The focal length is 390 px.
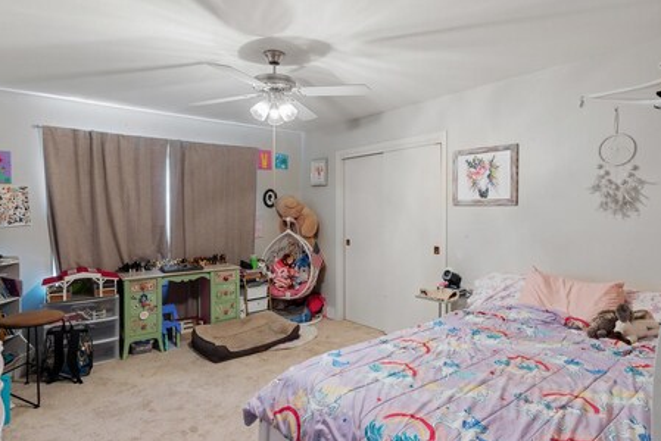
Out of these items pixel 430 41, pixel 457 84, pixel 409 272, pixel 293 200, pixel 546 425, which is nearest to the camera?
pixel 546 425

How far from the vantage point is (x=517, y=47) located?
2.40 m

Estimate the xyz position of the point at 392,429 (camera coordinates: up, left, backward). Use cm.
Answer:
(-71, -21, -133)

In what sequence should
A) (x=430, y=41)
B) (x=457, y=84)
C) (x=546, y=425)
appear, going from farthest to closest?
1. (x=457, y=84)
2. (x=430, y=41)
3. (x=546, y=425)

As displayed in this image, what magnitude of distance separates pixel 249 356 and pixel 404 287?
63.5 inches

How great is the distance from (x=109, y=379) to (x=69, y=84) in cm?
236

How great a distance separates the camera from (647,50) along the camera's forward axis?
7.57 feet

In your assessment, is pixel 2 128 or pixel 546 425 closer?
pixel 546 425

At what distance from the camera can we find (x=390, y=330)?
417 cm

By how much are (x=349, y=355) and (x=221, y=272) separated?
2.51 metres

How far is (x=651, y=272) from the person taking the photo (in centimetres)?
234

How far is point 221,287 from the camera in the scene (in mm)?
4152

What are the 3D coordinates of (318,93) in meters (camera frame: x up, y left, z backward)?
(0.80, 0.07, -2.49)

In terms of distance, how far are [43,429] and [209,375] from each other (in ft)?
3.45

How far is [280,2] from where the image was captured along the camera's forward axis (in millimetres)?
1887

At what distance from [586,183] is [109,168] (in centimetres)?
406

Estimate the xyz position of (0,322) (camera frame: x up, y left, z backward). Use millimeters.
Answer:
(-688, 2204, -2800)

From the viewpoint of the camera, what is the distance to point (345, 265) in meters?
4.67

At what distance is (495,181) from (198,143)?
311cm

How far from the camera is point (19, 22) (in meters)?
2.17

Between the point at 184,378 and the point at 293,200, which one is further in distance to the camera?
the point at 293,200

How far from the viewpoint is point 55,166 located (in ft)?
11.9

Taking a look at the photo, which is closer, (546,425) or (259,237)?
(546,425)
